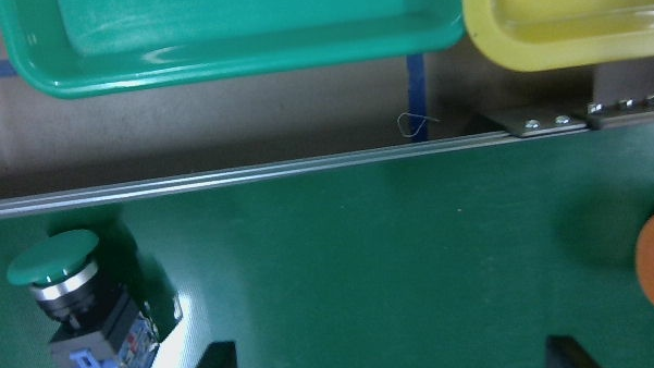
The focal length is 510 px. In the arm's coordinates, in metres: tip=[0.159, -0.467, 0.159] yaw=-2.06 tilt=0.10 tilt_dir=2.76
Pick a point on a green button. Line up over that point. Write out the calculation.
Green button: pixel (51, 260)
Spot straight below the gripper: (372, 247)
Gap right in the image ≈ -0.146 m
Gap up in the image ≈ 0.004 m
Image right, in the arm's axes = (cos(yaw), sin(yaw)) = (cos(-2.06), sin(-2.06)) = (-0.470, -0.883)
Image up, in the arm's axes = (-sin(yaw), cos(yaw)) = (0.883, -0.470)
Move = gap right × image right + gap up × image up = -0.146 × (-0.470, -0.883) + 0.004 × (0.883, -0.470) = (0.072, 0.127) m
Target = tip + move = (0.159, -0.467) + (0.072, 0.127) = (0.231, -0.340) m
Length of the move = √(0.072² + 0.127²) = 0.146 m
Already lined up (within 0.02 m)? 0.146 ≥ 0.02, so no
